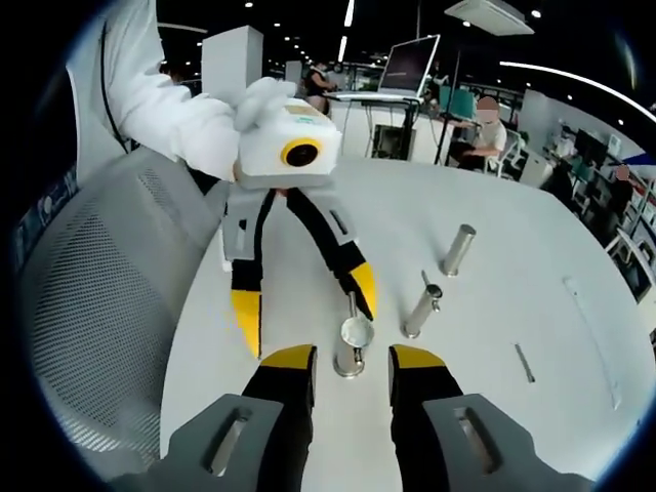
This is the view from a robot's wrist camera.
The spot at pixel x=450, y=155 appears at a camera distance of 185.4 cm.
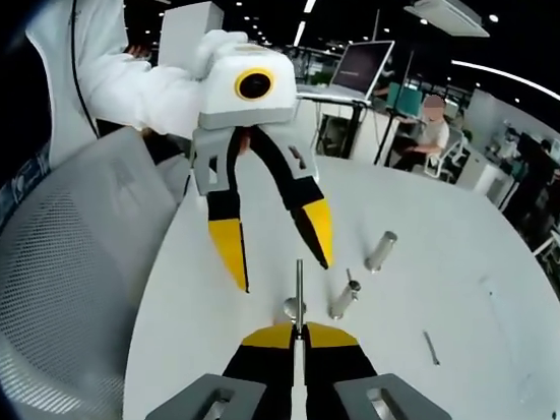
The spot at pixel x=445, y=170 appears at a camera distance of 254.0 cm.
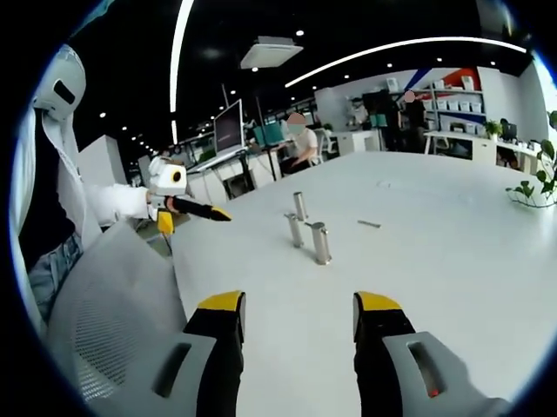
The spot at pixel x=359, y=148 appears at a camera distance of 327.9 cm.
